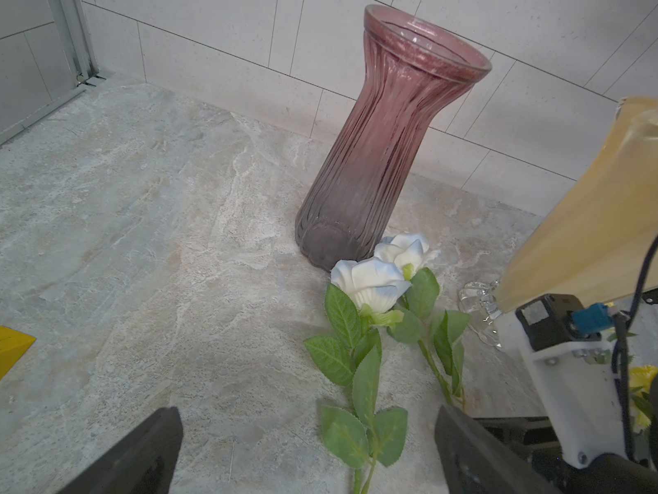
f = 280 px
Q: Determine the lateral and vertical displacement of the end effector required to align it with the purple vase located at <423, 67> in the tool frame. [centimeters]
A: The in-plane displacement from the gripper axis to the purple vase located at <423, 67> amounts to 7.1 cm to the right and 10.9 cm up.
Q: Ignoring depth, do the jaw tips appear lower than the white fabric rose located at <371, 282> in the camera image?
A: Yes.
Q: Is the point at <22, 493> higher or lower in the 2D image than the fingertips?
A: The point at <22, 493> is lower in the 2D image.
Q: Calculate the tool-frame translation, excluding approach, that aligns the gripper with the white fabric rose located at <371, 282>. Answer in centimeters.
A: The gripper should go 5.8 cm to the right and 5.2 cm down.
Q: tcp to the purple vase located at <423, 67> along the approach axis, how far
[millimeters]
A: That'd be 142 mm.
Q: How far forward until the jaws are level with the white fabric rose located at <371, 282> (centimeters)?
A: Looks like 16.3 cm.
